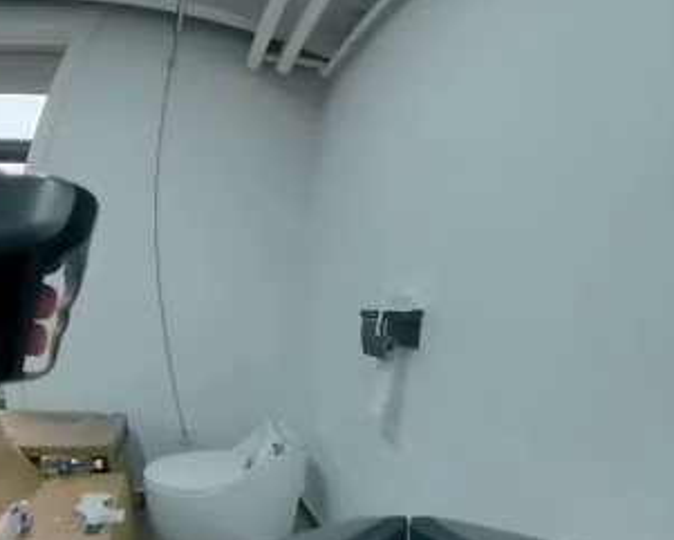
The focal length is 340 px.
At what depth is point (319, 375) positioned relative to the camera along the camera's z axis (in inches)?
58.06

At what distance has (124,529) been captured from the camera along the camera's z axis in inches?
30.27

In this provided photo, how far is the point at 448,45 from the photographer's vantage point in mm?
1003

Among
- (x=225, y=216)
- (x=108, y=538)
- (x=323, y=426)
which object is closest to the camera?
(x=108, y=538)

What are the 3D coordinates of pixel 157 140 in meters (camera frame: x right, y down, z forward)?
(-0.963, -0.719, 1.787)

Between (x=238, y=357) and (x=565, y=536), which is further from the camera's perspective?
(x=238, y=357)

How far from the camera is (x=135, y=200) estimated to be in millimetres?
1710

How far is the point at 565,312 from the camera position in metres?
0.509

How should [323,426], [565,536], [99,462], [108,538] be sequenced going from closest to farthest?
[565,536] → [108,538] → [99,462] → [323,426]

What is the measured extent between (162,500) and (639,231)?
1575mm

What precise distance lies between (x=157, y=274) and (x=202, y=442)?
900 millimetres

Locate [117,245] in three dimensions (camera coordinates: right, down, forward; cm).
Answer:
(-110.8, -16.2, 164.8)

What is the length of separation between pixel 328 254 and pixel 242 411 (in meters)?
0.960

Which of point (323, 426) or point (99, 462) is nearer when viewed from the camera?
point (99, 462)

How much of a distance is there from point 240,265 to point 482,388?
1486 millimetres

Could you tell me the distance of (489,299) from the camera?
0.683 metres

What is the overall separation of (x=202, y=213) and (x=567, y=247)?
1723mm

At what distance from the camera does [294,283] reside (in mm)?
1932

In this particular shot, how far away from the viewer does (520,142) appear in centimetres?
68.0

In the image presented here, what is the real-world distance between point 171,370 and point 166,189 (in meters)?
0.932

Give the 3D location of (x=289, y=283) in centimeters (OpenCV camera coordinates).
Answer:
(-26.3, 7.1, 192.0)

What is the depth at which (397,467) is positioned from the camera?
0.865 m

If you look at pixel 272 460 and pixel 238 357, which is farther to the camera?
pixel 238 357
